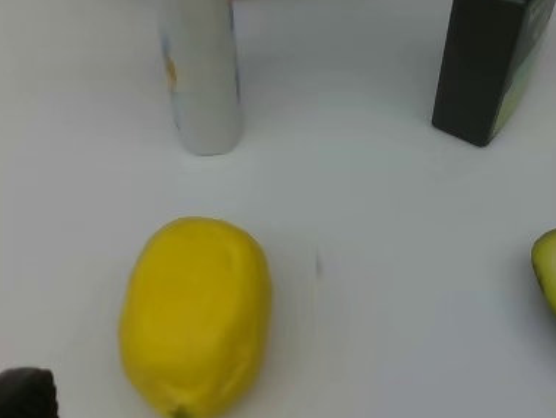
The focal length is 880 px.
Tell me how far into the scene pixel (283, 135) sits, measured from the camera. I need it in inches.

18.2

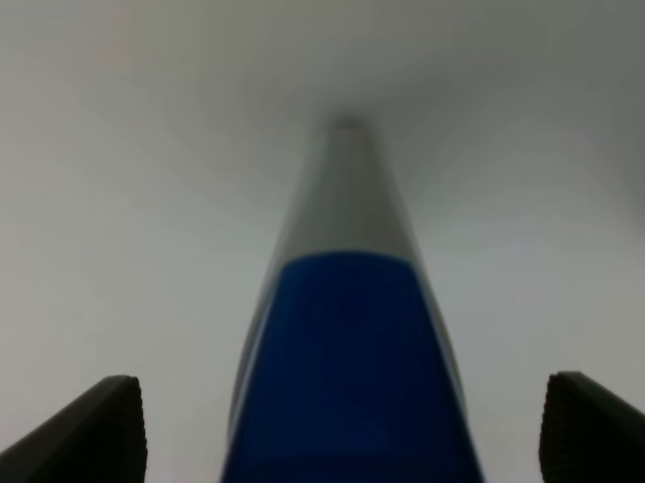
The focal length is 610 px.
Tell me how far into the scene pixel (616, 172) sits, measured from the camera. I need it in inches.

9.6

